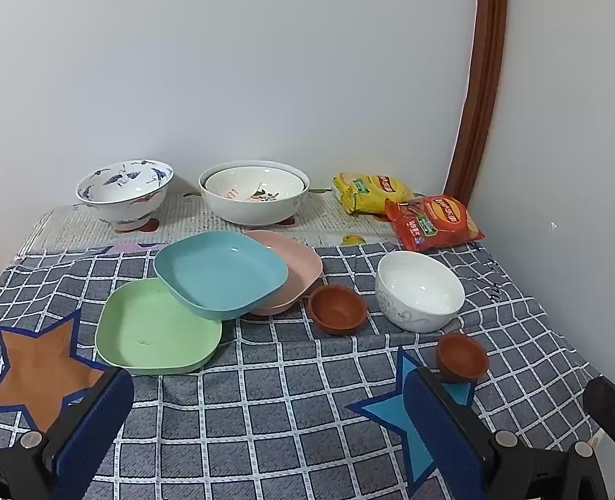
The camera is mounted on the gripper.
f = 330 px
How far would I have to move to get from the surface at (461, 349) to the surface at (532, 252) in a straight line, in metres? 0.414 metres
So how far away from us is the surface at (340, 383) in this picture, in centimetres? 32.0 centimetres
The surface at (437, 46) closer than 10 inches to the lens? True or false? false
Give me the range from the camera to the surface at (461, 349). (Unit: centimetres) 35.6 centimetres
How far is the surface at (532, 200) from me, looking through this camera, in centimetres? 58.7 centimetres
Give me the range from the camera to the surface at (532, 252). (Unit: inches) 23.6 inches
